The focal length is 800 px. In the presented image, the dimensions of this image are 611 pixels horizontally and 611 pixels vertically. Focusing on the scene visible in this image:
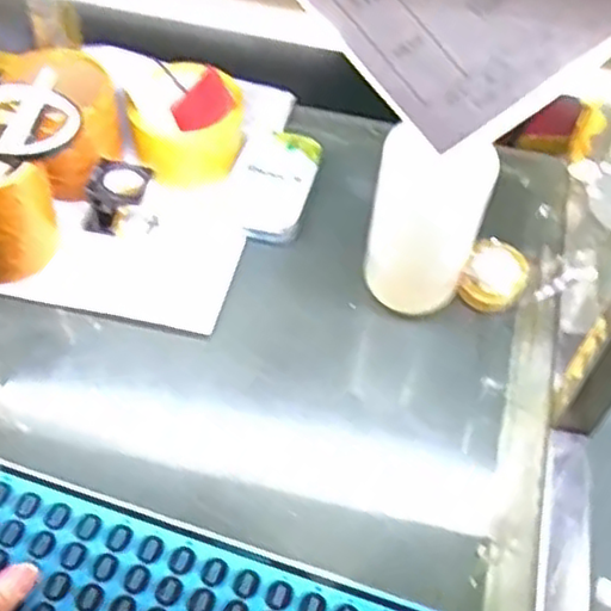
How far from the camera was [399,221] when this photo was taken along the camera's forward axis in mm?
564

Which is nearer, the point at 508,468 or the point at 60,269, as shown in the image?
the point at 508,468

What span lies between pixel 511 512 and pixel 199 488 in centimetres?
20.9

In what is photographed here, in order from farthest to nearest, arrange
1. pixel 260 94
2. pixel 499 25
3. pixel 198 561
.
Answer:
1. pixel 260 94
2. pixel 198 561
3. pixel 499 25

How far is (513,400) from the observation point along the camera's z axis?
1.910ft

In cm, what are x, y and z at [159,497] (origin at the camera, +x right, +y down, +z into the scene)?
(-9.5, 12.5, 51.5)

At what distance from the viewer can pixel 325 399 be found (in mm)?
594

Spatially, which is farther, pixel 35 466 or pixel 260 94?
pixel 260 94

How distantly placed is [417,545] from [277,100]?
0.442m

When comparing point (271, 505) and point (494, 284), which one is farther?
point (494, 284)

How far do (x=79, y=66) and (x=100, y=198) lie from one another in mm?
101

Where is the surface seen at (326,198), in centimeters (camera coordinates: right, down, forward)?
(1.8, -9.0, 68.2)

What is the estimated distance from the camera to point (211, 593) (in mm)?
479

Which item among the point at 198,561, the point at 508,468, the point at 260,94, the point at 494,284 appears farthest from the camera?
the point at 260,94

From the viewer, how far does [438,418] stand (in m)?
0.582

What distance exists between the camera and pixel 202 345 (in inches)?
23.49

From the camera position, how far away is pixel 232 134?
0.681 meters

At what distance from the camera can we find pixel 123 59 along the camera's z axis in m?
0.732

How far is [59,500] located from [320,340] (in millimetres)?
221

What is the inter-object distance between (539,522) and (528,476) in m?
0.033

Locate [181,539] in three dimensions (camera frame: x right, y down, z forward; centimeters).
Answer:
(-7.8, 14.9, 50.2)

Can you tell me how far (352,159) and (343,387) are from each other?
9.04 inches

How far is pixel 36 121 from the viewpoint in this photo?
22.20 inches
